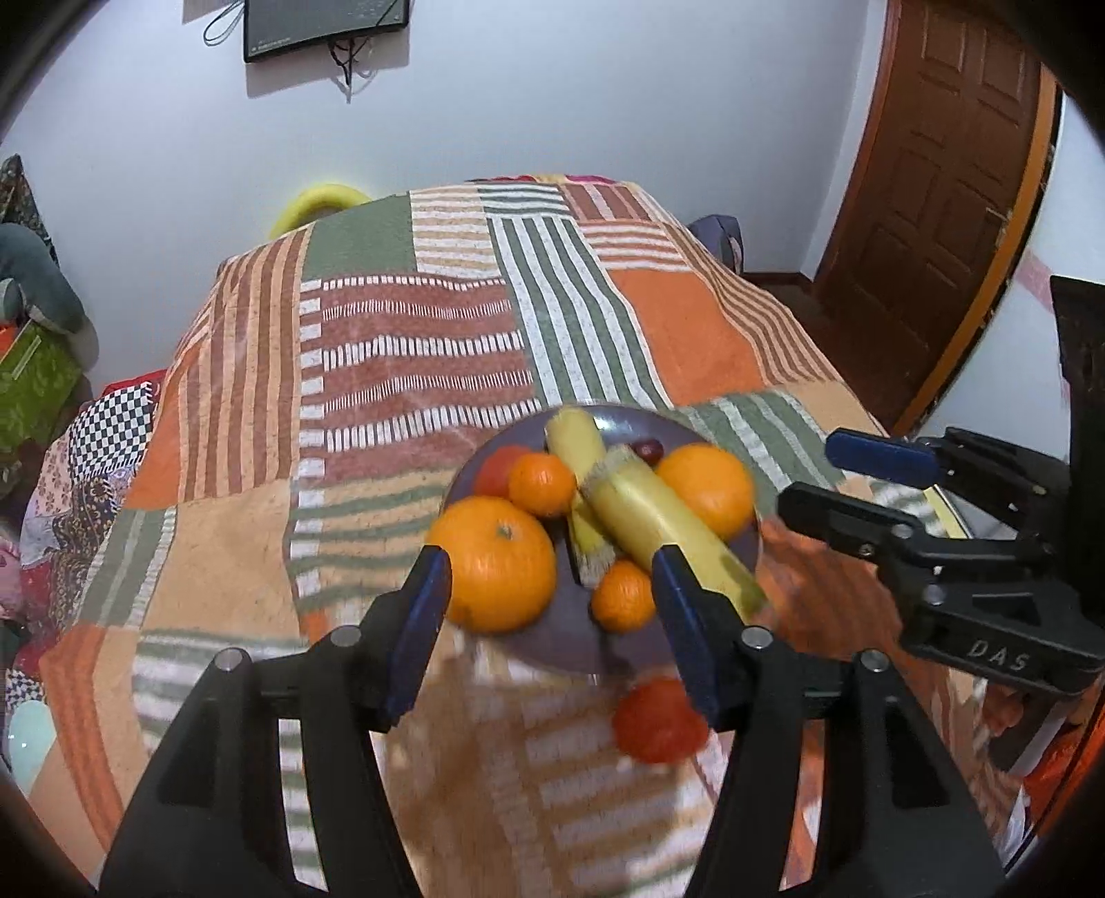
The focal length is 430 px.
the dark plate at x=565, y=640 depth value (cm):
20.5
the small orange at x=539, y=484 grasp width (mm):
33
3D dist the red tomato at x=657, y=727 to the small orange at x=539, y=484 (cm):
12.5
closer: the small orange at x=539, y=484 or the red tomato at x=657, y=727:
red tomato
